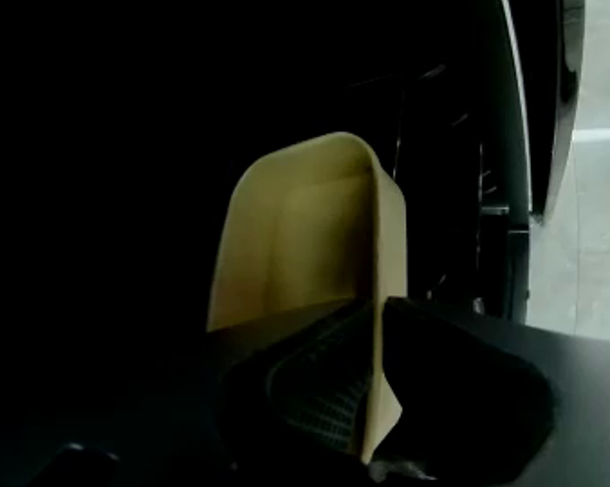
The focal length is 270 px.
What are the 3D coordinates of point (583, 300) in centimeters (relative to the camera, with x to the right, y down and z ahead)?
(66.6, 19.8, 47.9)

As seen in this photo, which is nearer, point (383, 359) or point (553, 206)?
point (383, 359)

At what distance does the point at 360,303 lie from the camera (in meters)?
0.107

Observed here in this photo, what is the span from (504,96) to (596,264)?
67.0 cm

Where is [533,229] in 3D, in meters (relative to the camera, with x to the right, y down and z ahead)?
(0.606, -0.001, 0.582)

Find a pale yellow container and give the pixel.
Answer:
(309, 237)

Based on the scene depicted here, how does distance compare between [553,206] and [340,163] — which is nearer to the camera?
[340,163]

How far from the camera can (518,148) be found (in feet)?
0.738

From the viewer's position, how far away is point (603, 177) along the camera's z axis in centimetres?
44.6

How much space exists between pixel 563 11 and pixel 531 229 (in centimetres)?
69.1

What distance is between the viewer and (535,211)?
1.539ft

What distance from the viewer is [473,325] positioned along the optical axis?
71mm

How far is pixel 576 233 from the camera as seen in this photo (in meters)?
0.501

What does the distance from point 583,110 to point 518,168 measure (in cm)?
64.7

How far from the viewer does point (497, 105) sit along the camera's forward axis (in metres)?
0.168

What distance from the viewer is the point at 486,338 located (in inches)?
2.49

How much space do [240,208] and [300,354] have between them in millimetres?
117

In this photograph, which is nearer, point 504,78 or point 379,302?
point 379,302
